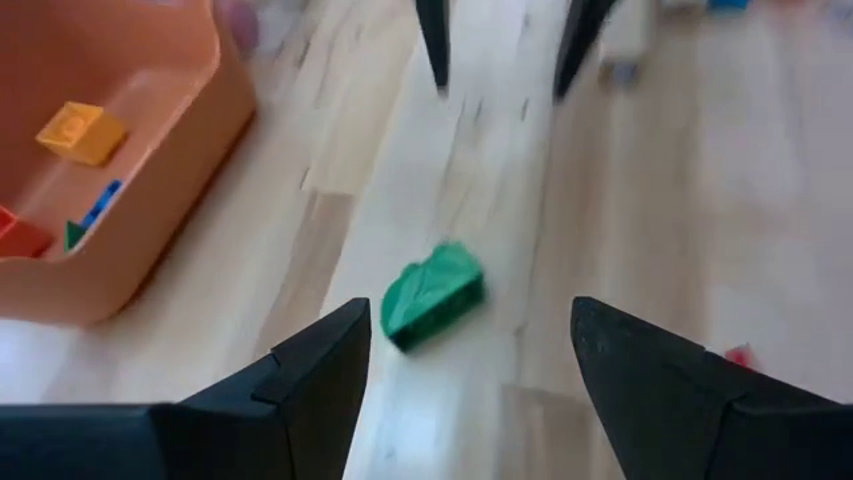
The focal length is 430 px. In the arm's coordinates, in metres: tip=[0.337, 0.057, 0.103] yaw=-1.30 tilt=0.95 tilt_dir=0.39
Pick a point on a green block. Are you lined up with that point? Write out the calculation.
Green block: at (436, 291)
Where the gripper would land if lowered straight down: (490, 405)
Offset right in the image ≈ -0.017 m
Offset up in the image ≈ 0.038 m
Image right, in the arm's axes = (cos(yaw), sin(yaw)) = (cos(-1.30), sin(-1.30)) = (0.267, -0.964)
Image up, in the arm's axes = (-sin(yaw), cos(yaw)) = (0.964, 0.267)
Move = offset right × image right + offset up × image up = -0.017 × (0.267, -0.964) + 0.038 × (0.964, 0.267) = (0.032, 0.027) m
Goal = tip + move = (0.337, 0.057) + (0.032, 0.027) = (0.369, 0.084) m
Distance to move = √(0.032² + 0.027²) = 0.042 m
Lined up (within 0.02 m)? 0.042 ≥ 0.02, so no
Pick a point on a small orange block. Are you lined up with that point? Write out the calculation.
Small orange block: at (84, 132)
Where the gripper would land if lowered straight down: (490, 405)
Offset right in the image ≈ -0.234 m
Offset up in the image ≈ 0.158 m
Image right, in the arm's axes = (cos(yaw), sin(yaw)) = (cos(-1.30), sin(-1.30)) = (0.267, -0.964)
Image up, in the arm's axes = (-sin(yaw), cos(yaw)) = (0.964, 0.267)
Move = offset right × image right + offset up × image up = -0.234 × (0.267, -0.964) + 0.158 × (0.964, 0.267) = (0.090, 0.268) m
Goal = tip + move = (0.337, 0.057) + (0.090, 0.268) = (0.427, 0.325) m
Distance to move = √(0.090² + 0.268²) = 0.283 m
Lined up (within 0.02 m)? 0.283 ≥ 0.02, so no
